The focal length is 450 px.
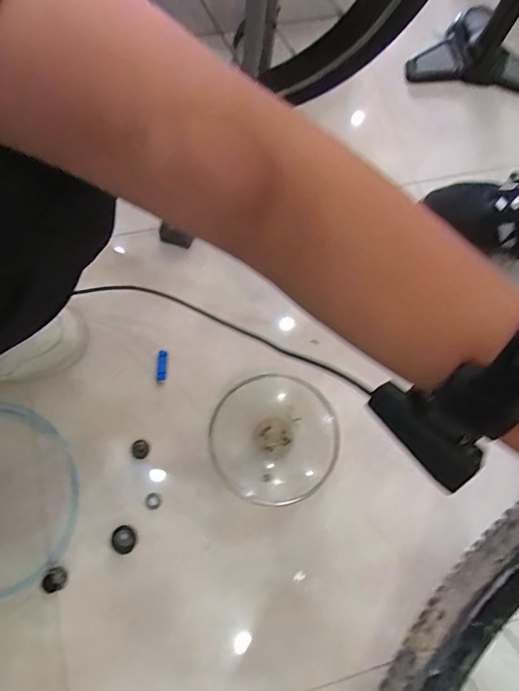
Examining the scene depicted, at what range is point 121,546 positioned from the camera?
0.516 metres

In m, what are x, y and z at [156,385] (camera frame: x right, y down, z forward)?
(-0.132, 0.051, 0.572)

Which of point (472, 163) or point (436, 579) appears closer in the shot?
point (436, 579)

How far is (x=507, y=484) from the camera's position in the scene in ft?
1.790

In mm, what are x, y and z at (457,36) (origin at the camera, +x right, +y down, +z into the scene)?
(332, -519, 751)

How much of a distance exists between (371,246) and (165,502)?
0.425m

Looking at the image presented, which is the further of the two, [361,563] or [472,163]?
[472,163]

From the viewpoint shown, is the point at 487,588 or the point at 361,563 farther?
the point at 361,563

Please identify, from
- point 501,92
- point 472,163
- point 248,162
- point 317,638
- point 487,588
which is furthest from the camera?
point 472,163

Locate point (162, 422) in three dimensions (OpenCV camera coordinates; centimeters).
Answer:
(-12.1, 9.6, 56.0)

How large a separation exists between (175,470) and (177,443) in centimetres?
3.2

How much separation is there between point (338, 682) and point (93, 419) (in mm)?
412

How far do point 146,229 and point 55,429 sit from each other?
0.285 m

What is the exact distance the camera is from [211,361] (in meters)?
0.572

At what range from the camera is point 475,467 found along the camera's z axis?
0.789 feet

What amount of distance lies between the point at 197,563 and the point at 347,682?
0.692ft

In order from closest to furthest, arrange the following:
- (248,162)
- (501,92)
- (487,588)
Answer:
1. (248,162)
2. (487,588)
3. (501,92)

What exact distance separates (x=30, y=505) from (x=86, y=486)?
0.218ft

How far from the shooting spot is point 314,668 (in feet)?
1.651

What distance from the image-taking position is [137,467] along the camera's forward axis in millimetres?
544

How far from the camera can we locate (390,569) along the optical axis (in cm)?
53.9

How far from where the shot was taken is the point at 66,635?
0.493 meters

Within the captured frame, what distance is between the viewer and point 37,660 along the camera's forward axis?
1.599 feet
